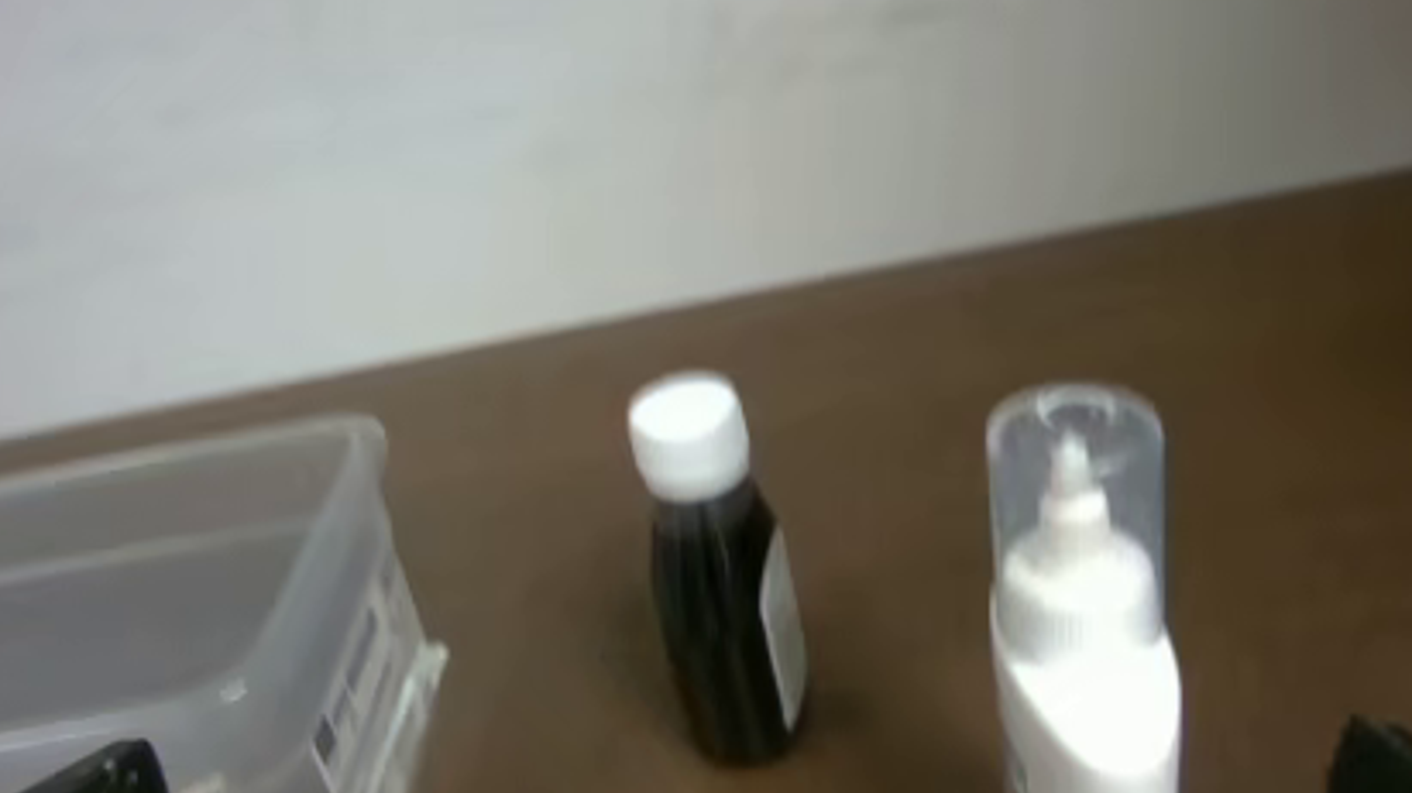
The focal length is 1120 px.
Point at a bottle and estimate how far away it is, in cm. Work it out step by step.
Pixel: (726, 602)
Edge pixels: (654, 580), (786, 555)
Size in the image = √((786 − 654)² + (580 − 555)²) = 134 px
Physical size ≈ 3.9 cm
Depth = focal length × physical size ÷ size in the image = 1120 × 3.9 ÷ 134 = 32.6 cm
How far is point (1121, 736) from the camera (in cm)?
19.0
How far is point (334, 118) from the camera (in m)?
0.596
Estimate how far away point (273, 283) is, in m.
0.639
